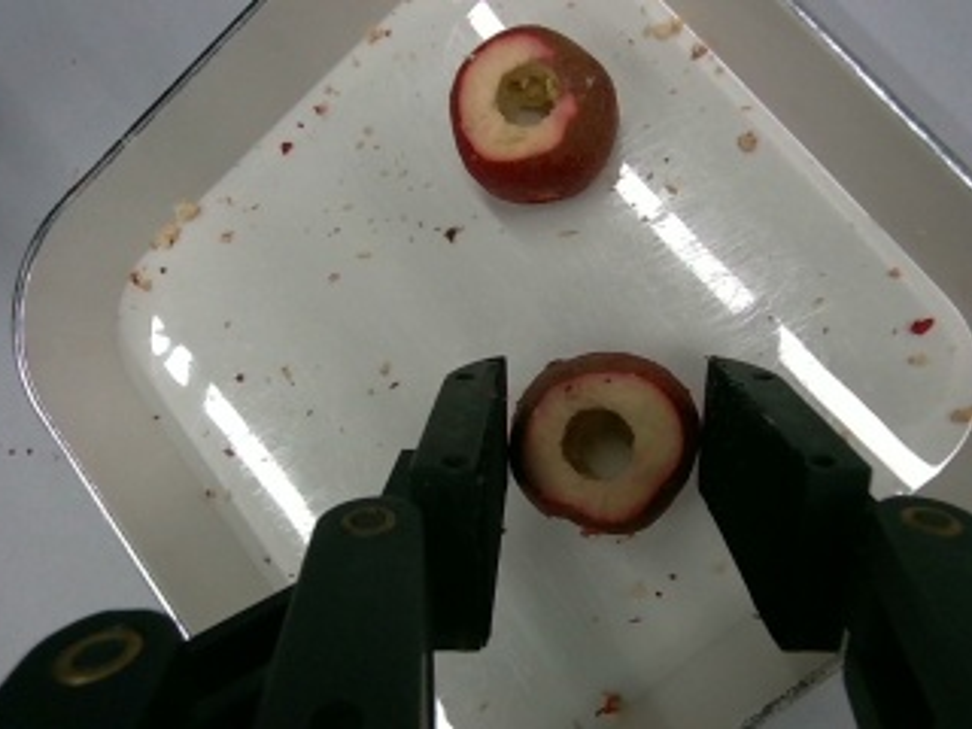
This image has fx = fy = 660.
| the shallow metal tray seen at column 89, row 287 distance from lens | 13.7 cm |
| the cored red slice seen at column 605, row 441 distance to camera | 8.8 cm |
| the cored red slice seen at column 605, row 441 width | 2.4 cm |
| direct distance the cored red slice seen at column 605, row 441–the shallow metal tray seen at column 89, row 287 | 11.8 cm |
